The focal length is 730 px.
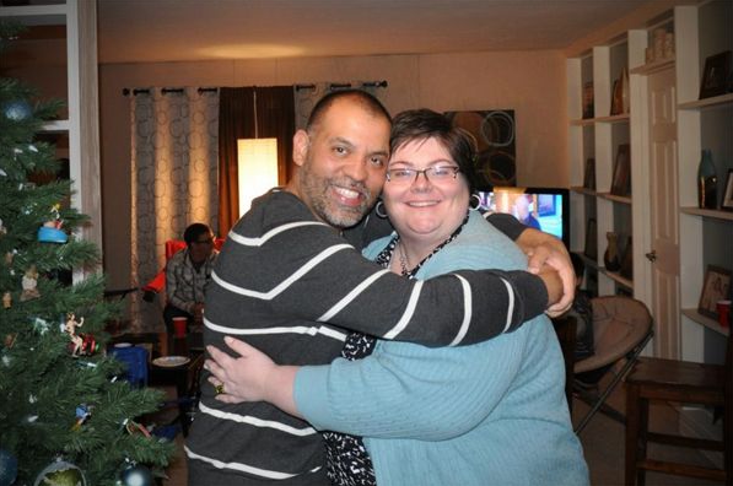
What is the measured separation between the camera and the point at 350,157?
1669 millimetres

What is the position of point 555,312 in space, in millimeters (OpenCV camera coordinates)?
(402, 148, 1546)

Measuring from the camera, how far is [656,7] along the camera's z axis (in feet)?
15.7

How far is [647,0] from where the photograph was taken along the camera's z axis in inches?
193

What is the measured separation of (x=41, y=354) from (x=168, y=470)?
2.44 meters

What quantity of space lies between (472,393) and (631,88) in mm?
4576

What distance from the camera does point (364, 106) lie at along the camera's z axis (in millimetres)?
1678

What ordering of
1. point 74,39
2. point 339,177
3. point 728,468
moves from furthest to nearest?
point 728,468 > point 74,39 > point 339,177

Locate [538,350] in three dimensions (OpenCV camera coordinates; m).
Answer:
(0.34, 0.21, 1.45)

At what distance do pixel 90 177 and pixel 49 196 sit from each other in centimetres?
74

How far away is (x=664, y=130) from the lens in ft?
16.2

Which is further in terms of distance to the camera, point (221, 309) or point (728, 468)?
point (728, 468)

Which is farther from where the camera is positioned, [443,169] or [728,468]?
[728,468]

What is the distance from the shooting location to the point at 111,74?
767 cm

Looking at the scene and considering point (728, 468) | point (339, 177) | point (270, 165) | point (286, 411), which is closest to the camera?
point (286, 411)

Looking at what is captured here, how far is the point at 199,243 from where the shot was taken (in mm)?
5886

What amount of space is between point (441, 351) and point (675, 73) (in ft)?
12.6

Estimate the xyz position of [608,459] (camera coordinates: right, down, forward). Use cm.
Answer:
(137, 123, 413)

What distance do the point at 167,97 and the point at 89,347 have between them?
5.91m

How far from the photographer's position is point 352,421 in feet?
4.41

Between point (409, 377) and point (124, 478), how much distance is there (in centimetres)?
116

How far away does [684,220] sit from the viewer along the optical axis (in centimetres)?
453
